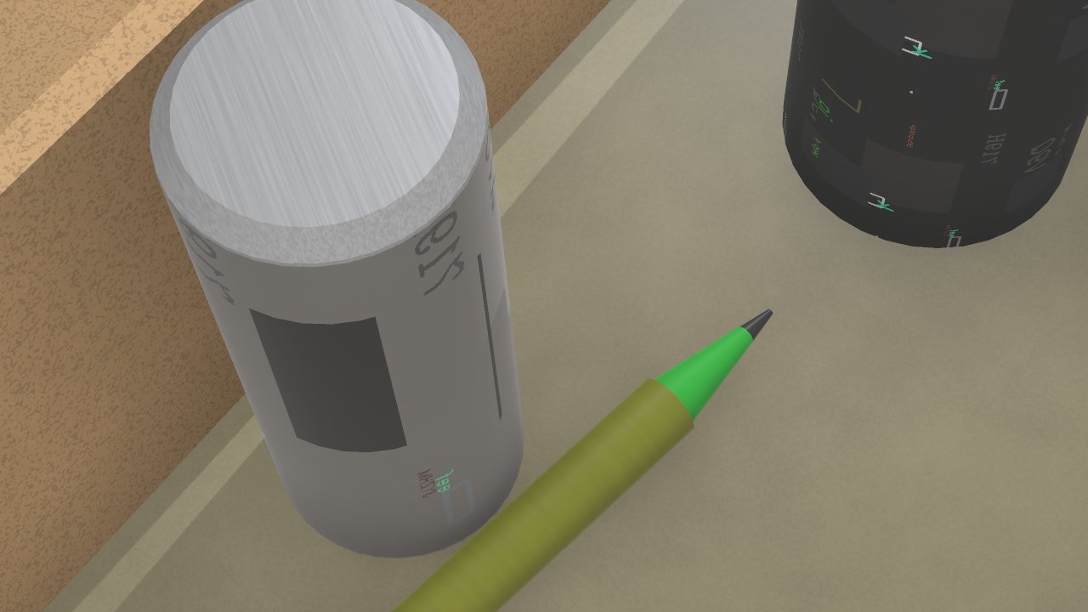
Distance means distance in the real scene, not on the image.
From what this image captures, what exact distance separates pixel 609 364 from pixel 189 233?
5.75 inches

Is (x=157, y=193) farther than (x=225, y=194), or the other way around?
(x=157, y=193)

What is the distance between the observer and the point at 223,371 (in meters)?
0.403

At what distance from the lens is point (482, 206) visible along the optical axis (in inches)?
11.89

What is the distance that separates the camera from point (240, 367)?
336mm

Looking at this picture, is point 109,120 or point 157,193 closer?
point 109,120

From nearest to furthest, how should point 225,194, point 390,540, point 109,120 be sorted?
point 225,194
point 109,120
point 390,540

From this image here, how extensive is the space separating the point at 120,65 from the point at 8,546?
10.8cm

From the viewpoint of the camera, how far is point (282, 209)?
28.3 cm

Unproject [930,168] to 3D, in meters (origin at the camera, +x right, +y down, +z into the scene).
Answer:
(0.081, -0.029, 0.394)

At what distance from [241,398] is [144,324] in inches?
2.24

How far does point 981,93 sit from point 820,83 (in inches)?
1.53

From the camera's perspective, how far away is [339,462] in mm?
351

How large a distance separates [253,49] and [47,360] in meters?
0.081

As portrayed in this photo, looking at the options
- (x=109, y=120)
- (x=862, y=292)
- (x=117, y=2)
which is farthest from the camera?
(x=117, y=2)

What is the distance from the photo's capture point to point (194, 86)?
0.294 meters

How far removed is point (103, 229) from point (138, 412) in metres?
0.060

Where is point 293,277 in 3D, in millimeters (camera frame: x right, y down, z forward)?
(-38, -4, 287)

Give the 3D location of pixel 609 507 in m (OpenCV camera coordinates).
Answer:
(0.014, 0.042, 0.396)

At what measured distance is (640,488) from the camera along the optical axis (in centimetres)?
40.4

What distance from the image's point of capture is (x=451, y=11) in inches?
15.65

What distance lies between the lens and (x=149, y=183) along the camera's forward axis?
1.106 ft
